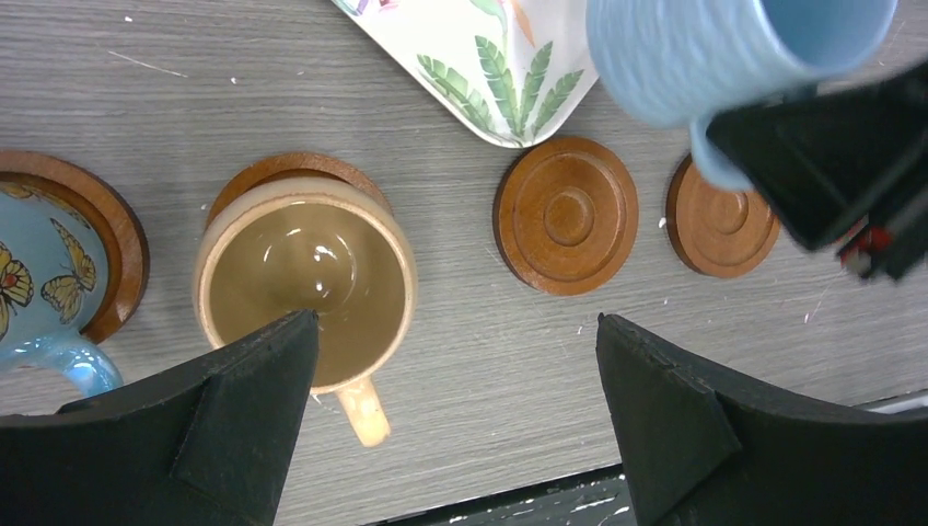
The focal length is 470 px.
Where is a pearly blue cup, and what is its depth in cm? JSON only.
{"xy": [53, 254], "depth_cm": 19.2}
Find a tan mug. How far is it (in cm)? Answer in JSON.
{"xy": [304, 249], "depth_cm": 26.8}
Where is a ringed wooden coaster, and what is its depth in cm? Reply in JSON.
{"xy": [565, 207], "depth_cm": 32.7}
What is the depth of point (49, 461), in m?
0.053
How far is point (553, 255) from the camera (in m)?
0.327
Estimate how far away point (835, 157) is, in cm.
18.1
